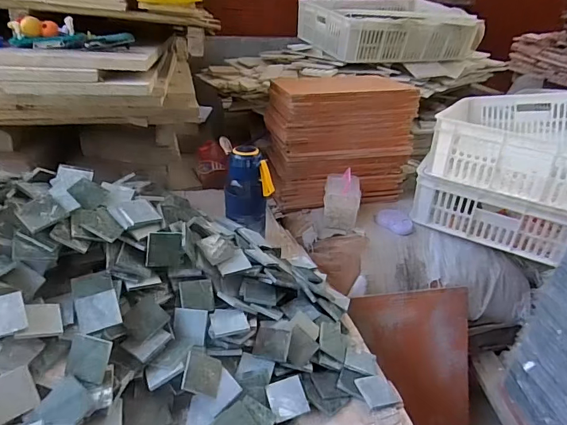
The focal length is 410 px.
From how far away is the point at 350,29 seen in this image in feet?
4.43

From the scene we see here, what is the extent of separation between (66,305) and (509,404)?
1040 mm

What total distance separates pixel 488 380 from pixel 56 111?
1287 mm

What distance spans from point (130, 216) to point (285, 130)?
19.98 inches

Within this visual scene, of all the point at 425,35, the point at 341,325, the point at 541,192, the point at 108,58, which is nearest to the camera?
the point at 341,325

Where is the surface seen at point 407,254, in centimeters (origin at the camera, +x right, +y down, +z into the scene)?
(31.1, 10.4, 103.0)

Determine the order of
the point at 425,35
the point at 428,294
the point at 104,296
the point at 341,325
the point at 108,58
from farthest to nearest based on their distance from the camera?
the point at 425,35
the point at 428,294
the point at 108,58
the point at 341,325
the point at 104,296

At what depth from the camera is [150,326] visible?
0.58 meters

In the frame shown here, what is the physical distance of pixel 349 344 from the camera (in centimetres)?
67.5

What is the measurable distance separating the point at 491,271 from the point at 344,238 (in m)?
0.39

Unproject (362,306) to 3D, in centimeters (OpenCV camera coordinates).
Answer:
(18.9, 22.5, 99.1)

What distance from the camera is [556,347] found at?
861mm

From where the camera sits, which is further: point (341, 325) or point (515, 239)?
point (515, 239)

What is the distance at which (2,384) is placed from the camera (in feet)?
1.59

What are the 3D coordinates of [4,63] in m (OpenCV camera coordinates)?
(-0.492, -0.263, 0.741)

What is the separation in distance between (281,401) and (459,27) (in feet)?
4.65

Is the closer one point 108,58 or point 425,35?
point 108,58

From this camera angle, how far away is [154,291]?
623mm

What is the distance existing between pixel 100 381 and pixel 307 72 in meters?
1.13

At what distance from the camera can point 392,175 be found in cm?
113.2

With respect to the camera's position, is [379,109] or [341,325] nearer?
[341,325]

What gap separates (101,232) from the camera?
59.2 centimetres

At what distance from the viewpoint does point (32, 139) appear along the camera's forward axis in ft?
3.53
